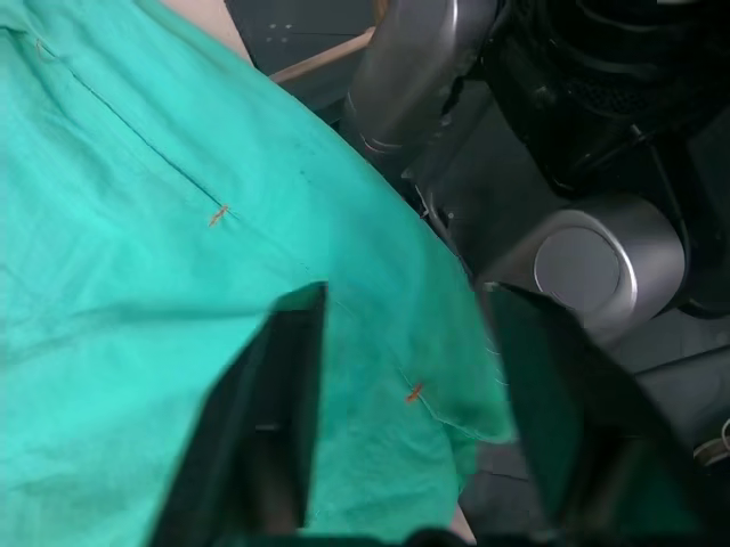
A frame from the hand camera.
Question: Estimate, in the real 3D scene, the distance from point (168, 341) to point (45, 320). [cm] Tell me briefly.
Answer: The direct distance between point (168, 341) and point (45, 320) works out to 5.6 centimetres.

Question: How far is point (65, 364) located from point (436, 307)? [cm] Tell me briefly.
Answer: Point (436, 307) lies at a distance from point (65, 364) of about 14.2 centimetres.

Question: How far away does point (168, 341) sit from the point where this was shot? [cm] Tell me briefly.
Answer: In this image, the depth of point (168, 341) is roughly 16.7 centimetres.

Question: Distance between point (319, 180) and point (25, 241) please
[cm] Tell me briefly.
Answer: The Euclidean distance from point (319, 180) to point (25, 241) measures 12.9 centimetres.

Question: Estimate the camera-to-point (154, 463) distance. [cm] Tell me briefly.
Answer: Relative to the camera, point (154, 463) sits at a depth of 15.5 centimetres.

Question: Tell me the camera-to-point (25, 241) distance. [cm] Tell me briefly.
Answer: Along the camera's viewing axis, point (25, 241) is 18.9 centimetres out.

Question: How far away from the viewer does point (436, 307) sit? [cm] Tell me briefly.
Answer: From where the picture was taken, point (436, 307) is about 16.9 centimetres away.

